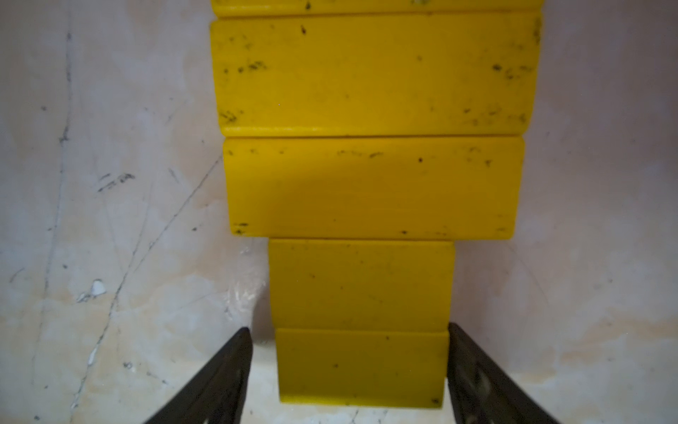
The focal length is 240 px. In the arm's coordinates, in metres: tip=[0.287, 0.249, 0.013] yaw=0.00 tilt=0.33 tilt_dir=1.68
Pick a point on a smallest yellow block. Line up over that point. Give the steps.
Smallest yellow block: pixel (361, 367)
Going straight down, the gripper lands at: (340, 345)
Gap right in the image ≈ 0.008 m
Gap up in the image ≈ 0.001 m
Image right, in the arm's axes = (cos(yaw), sin(yaw)) = (cos(0.00), sin(0.00)) = (1.000, 0.000)
Image up, in the arm's axes = (-sin(yaw), cos(yaw)) = (0.000, 1.000)
Move = gap right · image right + gap up · image up = 0.008 · (1.000, 0.000) + 0.001 · (0.000, 1.000) = (0.008, 0.001) m
New position = tip + move = (0.287, 0.249) + (0.008, 0.001) = (0.295, 0.250) m
Distance to move = √(0.008² + 0.001²) = 0.008 m
Already lined up (within 0.02 m)? 0.008 < 0.02, so yes
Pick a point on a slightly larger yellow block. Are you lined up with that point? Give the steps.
Slightly larger yellow block: pixel (361, 284)
Going straight down, the gripper lands at: (340, 345)
Gap right in the image ≈ 0.008 m
Gap up in the image ≈ 0.030 m
Image right, in the arm's axes = (cos(yaw), sin(yaw)) = (cos(0.00), sin(0.00)) = (1.000, 0.000)
Image up, in the arm's axes = (-sin(yaw), cos(yaw)) = (0.000, 1.000)
Move = gap right · image right + gap up · image up = 0.008 · (1.000, 0.000) + 0.030 · (0.000, 1.000) = (0.008, 0.030) m
New position = tip + move = (0.287, 0.249) + (0.008, 0.030) = (0.295, 0.279) m
Distance to move = √(0.008² + 0.030²) = 0.031 m
Lined up (within 0.02 m)? 0.031 ≥ 0.02, so no
